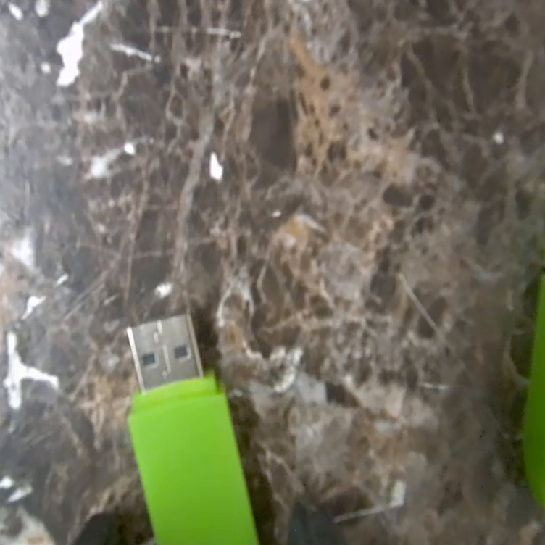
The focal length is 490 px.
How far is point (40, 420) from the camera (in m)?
0.097
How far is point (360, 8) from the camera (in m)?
0.091
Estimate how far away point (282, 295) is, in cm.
9.5
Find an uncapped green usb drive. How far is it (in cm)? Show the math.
Position in the image: (193, 480)
Edges: (142, 485), (240, 462)
Size in pixels = √((240 − 142)² + (485 − 462)²) = 101 px
Physical size ≈ 1.8 cm
Distance = focal length × physical size ÷ size in pixels = 490 × 1.8 ÷ 101 = 8.7 cm
